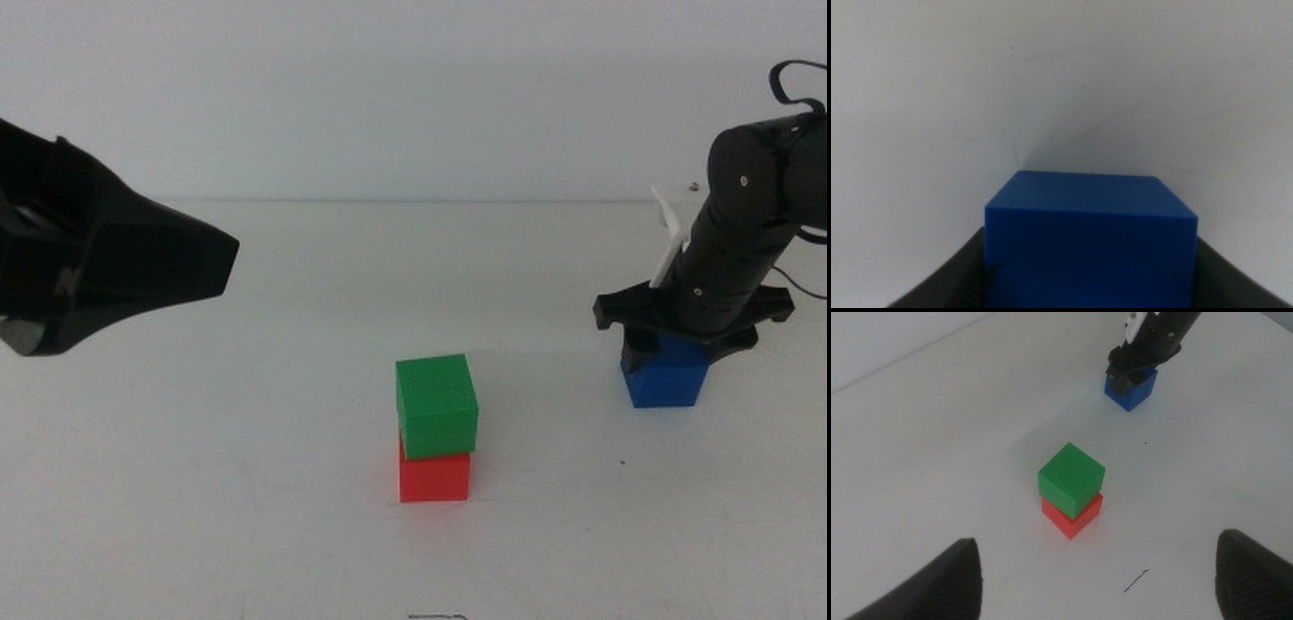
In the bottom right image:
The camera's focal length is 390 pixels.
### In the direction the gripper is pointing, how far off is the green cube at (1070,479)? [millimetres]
247 millimetres.

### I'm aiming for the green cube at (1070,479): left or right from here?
Left.

